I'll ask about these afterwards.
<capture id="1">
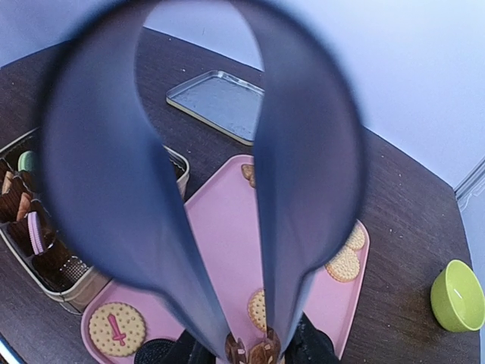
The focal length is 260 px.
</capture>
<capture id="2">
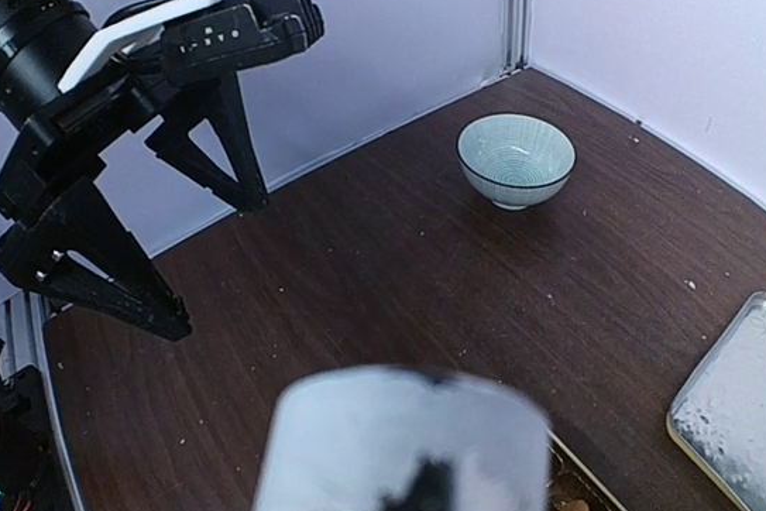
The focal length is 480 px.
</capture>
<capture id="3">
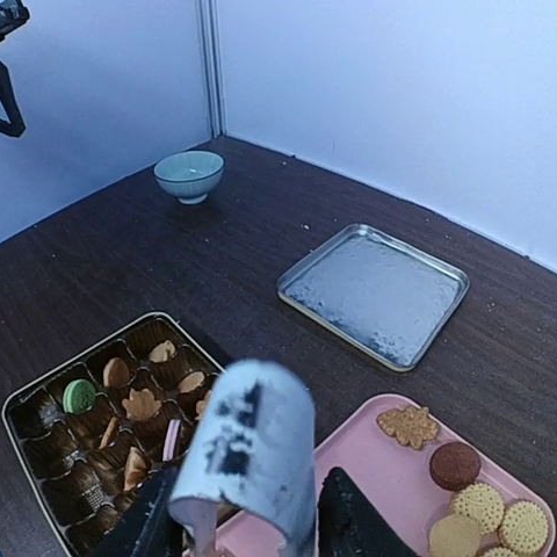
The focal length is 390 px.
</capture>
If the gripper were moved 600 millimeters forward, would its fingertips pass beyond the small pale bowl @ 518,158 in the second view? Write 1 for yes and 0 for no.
1
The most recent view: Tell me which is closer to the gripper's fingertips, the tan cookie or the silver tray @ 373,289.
The tan cookie
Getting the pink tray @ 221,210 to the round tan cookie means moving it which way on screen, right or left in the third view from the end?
Left
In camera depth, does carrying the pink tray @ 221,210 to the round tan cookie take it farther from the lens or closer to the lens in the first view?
Closer
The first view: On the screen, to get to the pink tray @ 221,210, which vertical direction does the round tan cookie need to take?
Up
